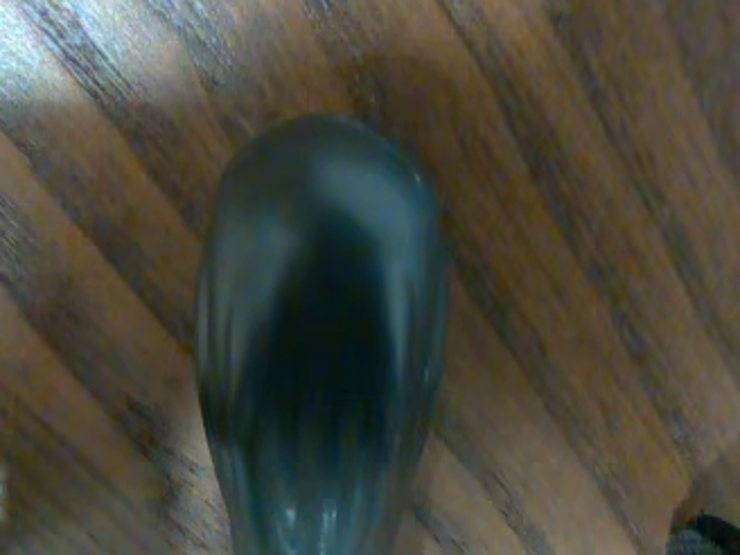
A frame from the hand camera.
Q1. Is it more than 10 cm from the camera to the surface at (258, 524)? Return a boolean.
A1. false

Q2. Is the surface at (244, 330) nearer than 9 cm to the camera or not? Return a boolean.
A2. true

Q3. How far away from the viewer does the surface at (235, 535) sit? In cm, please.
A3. 8 cm

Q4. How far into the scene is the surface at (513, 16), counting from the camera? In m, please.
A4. 0.07 m

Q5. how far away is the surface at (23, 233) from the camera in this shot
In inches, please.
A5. 3 in

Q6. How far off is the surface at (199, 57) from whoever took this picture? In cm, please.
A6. 7 cm

